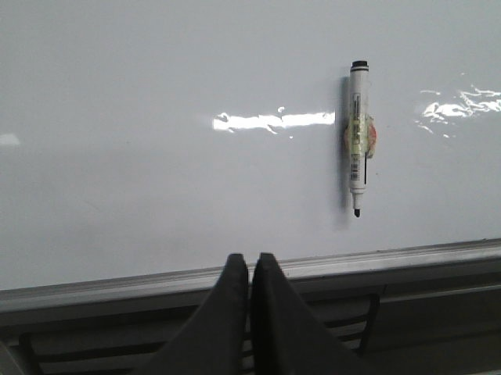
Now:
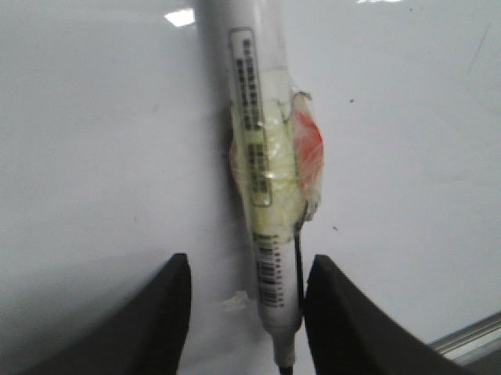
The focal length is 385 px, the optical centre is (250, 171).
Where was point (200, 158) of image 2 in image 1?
[333, 133]
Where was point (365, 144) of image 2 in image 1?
[391, 142]
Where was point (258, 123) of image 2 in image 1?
[358, 117]
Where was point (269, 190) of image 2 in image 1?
[359, 138]
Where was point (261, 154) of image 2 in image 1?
[357, 127]
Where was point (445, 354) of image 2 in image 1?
[423, 257]
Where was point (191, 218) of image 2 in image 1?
[326, 153]
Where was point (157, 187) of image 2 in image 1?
[318, 139]
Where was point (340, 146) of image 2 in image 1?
[382, 141]
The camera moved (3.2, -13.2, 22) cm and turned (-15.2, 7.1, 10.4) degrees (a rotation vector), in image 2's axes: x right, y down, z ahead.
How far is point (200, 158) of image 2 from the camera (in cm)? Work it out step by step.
Same point in image 1: (333, 133)
Lens distortion: small
With the camera's turn undone = (333, 133) rotated by (15.2, -7.1, -10.4) degrees = (270, 15)
Parallax in y = 15 - 158 = -143 px
Pixels from centre = 15 - 171 = -156 px
Depth = (focal length * move down - pixels from centre * move ahead) / parallax = (385 * (-13.2) - (-156) * 22) / (-143) = (-5082 - (-3432)) / (-143) = -1650 / (-143) = 11.5 cm
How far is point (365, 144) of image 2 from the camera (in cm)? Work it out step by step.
Same point in image 1: (391, 142)
Lens distortion: small
With the camera's turn undone = (391, 142) rotated by (15.2, -7.1, -10.4) degrees = (329, 16)
Parallax in y = 16 - 144 = -128 px
Pixels from centre = 16 - 171 = -155 px
Depth = (focal length * move down - pixels from centre * move ahead) / parallax = (385 * (-13.2) - (-155) * 22) / (-128) = (-5082 - (-3410)) / (-128) = -1672 / (-128) = 13.1 cm
